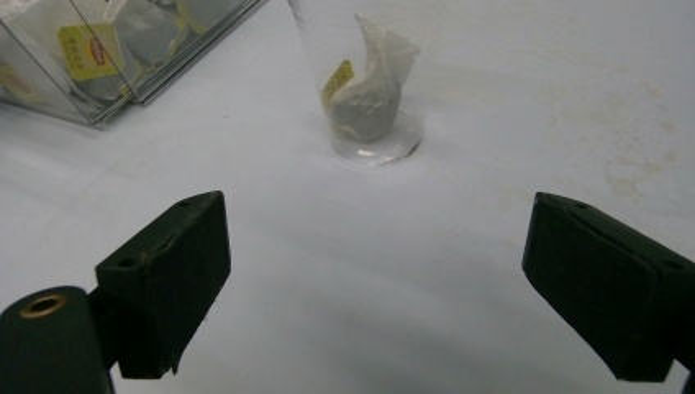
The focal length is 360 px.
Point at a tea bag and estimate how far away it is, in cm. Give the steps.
Location: (366, 102)
Edges: (351, 136), (388, 31)
Size in the image = √((388 - 351)² + (136 - 31)²) = 111 px
Real size ≈ 5.2 cm
Depth = focal length × real size / size in the image = 360 × 5.2 / 111 = 16.9 cm
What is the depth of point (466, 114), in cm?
19.4
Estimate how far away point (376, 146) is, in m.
0.18
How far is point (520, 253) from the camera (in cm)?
14.1
